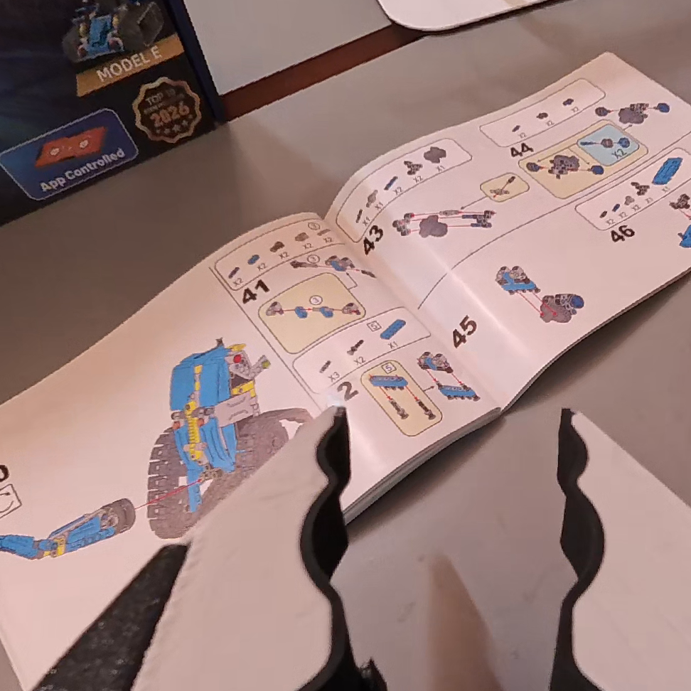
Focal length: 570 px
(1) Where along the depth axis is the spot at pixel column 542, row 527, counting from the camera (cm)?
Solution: 18.5
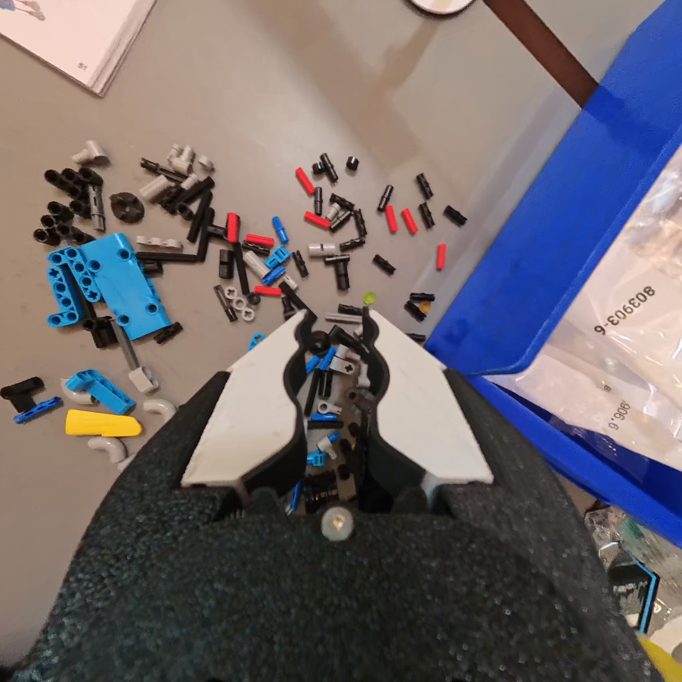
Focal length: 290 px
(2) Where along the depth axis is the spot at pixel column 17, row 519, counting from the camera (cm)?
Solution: 16.8
